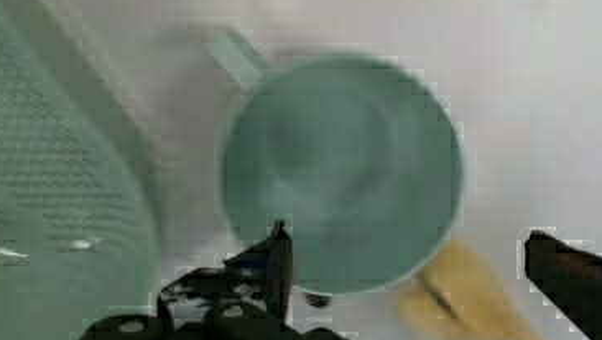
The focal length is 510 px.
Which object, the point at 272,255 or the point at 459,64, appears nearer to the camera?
the point at 272,255

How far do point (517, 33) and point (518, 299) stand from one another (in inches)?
6.14

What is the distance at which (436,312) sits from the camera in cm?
28.8

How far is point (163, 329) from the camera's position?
0.100 m

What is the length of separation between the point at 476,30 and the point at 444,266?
0.141 metres

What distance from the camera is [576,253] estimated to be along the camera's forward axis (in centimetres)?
14.7

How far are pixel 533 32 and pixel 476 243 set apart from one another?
0.131 meters

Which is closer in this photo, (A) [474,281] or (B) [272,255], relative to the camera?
(B) [272,255]

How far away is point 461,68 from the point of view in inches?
11.83

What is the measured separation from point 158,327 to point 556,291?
0.374 feet

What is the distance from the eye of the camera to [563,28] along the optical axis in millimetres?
300

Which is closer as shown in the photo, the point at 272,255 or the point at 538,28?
the point at 272,255

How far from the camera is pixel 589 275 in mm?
136

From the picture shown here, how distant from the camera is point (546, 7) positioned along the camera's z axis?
30.0 centimetres

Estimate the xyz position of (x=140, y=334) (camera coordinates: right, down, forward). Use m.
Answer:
(-0.029, 0.030, 0.094)

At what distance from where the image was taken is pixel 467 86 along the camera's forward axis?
0.300 meters

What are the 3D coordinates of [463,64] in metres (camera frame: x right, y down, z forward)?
(0.097, -0.063, 0.300)

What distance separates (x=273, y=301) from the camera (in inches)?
4.59

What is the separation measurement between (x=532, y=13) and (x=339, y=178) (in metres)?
0.153

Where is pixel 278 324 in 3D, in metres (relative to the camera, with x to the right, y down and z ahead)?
(-0.004, 0.030, 0.099)
